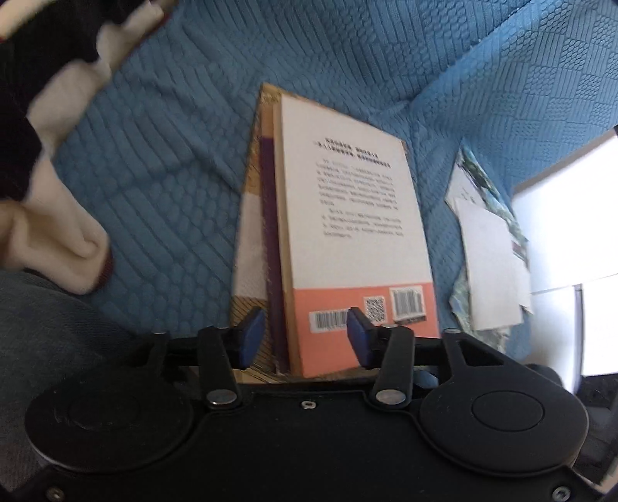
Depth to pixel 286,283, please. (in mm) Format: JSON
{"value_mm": 191}

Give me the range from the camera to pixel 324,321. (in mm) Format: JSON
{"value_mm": 186}

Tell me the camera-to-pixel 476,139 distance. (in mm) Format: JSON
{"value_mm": 449}

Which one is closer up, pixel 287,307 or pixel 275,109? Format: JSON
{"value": "pixel 287,307"}

